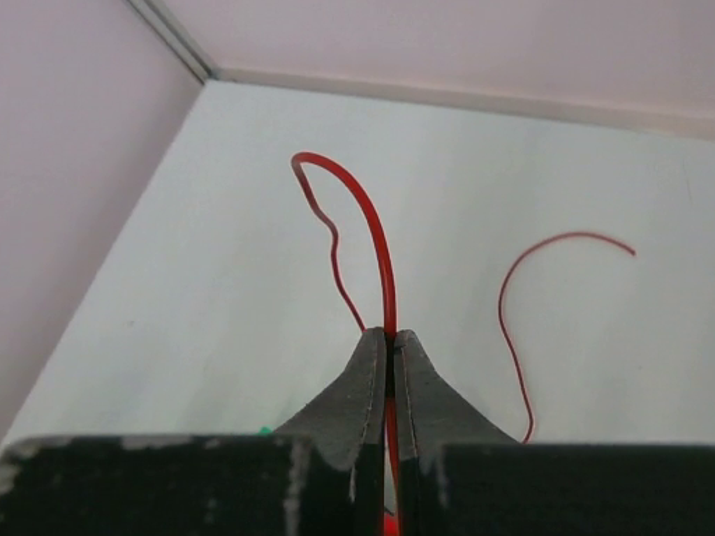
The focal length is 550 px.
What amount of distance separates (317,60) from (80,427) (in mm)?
549

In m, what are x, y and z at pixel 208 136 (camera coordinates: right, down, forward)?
(-0.212, -0.189, 0.803)

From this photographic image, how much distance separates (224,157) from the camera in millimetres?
773

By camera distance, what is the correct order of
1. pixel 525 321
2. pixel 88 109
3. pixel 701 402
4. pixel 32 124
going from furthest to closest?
pixel 88 109 > pixel 32 124 > pixel 525 321 > pixel 701 402

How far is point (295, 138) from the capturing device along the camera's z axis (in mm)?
735

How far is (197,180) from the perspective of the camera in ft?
2.54

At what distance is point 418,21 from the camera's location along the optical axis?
0.59 meters

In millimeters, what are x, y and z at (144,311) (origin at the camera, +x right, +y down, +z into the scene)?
(-270, 56, 711)

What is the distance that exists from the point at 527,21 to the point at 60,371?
27.31 inches

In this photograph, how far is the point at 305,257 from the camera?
2.128 ft

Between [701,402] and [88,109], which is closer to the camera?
[701,402]

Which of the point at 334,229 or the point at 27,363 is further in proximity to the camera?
the point at 27,363

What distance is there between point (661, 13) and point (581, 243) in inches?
8.37

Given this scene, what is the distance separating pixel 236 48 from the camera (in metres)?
0.79

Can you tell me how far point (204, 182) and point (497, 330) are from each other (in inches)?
18.07

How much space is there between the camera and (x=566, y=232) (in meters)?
0.54

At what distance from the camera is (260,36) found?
0.74 meters

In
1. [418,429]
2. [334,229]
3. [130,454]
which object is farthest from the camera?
[334,229]

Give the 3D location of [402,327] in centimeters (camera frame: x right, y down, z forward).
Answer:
(4.7, 6.2, 56.5)

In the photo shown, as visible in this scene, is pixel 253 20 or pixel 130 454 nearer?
pixel 130 454

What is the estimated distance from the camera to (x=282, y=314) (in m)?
0.63

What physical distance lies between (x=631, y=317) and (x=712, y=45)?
25.0 cm

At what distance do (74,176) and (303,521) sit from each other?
828mm
